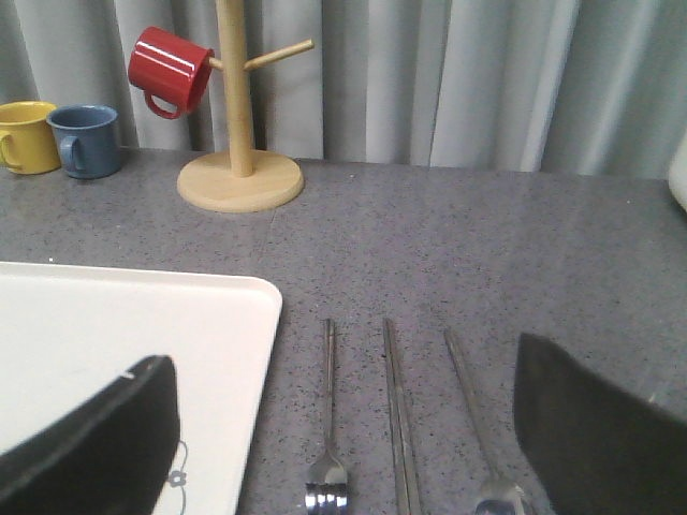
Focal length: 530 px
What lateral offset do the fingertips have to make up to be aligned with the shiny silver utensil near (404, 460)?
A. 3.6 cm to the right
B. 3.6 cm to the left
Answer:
A.
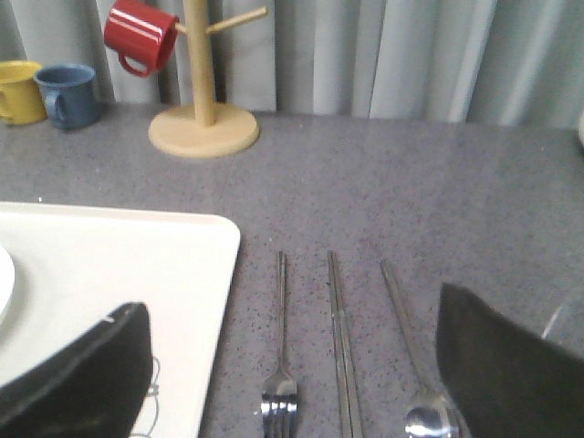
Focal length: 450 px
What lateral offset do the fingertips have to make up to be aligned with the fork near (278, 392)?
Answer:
1.1 cm to the left
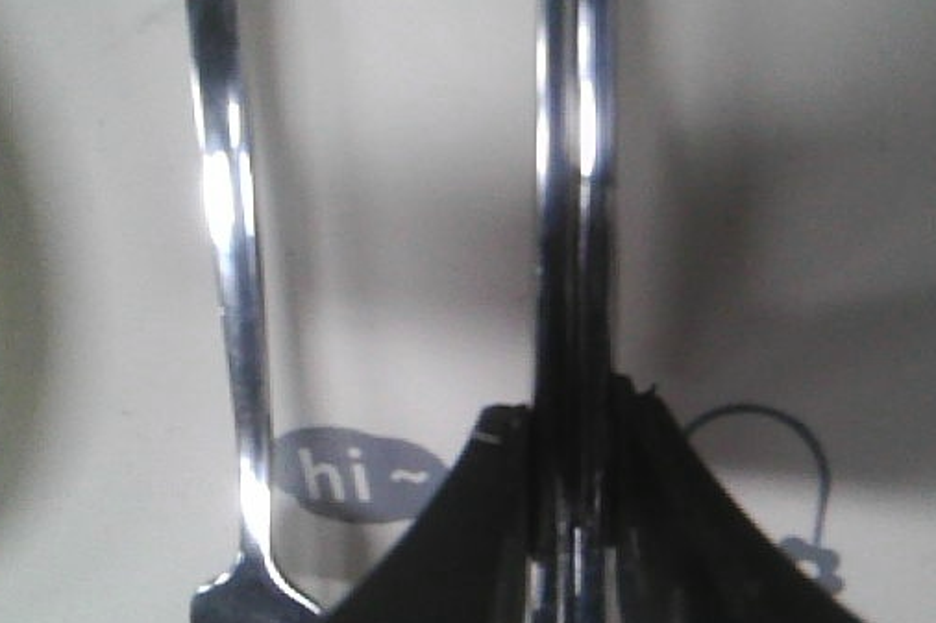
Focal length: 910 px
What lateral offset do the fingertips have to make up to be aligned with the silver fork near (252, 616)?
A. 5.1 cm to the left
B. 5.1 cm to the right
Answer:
A.
